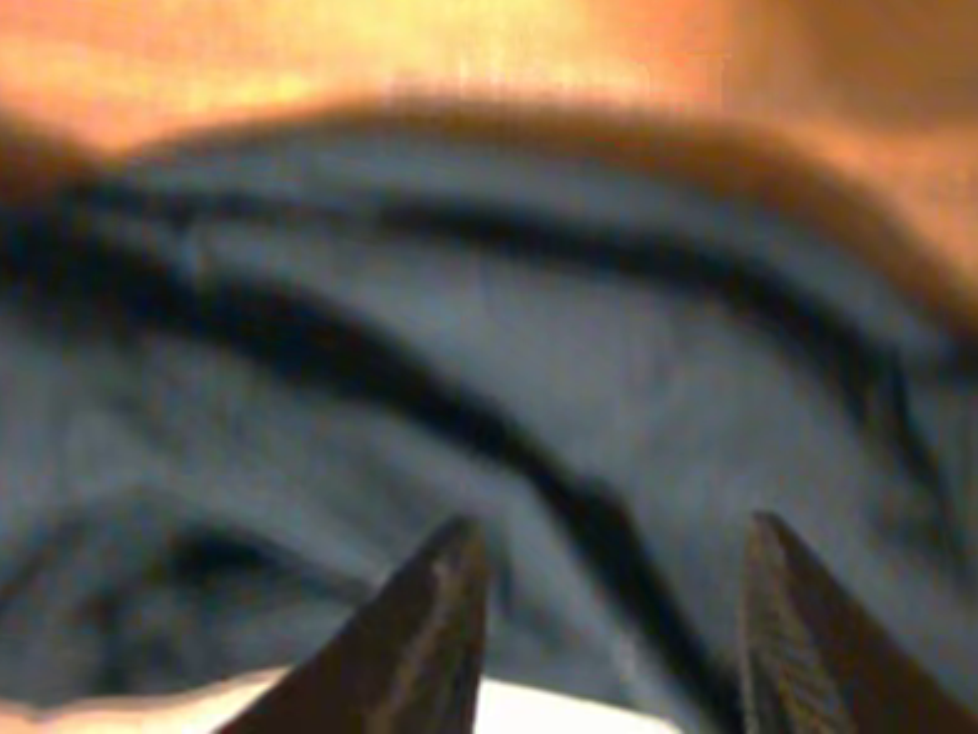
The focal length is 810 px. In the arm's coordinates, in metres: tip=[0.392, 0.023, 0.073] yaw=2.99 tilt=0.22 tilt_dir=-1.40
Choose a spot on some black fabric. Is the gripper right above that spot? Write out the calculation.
Black fabric: pixel (317, 339)
Going straight down, the gripper lands at: (639, 361)
Error right in the picture ≈ -0.071 m
Error up in the picture ≈ 0.002 m
Picture right, in the arm's axes = (cos(yaw), sin(yaw)) = (cos(2.99), sin(2.99)) = (-0.989, 0.151)
Picture up, in the arm's axes = (-sin(yaw), cos(yaw)) = (-0.151, -0.989)
Move = error right × picture right + error up × picture up = -0.071 × (-0.989, 0.151) + 0.002 × (-0.151, -0.989) = (0.070, -0.013) m
Goal = tip + move = (0.392, 0.023) + (0.070, -0.013) = (0.462, 0.010) m
Distance to move = √(0.070² + (-0.013)²) = 0.071 m
Lined up (within 0.02 m)? 0.071 ≥ 0.02, so no
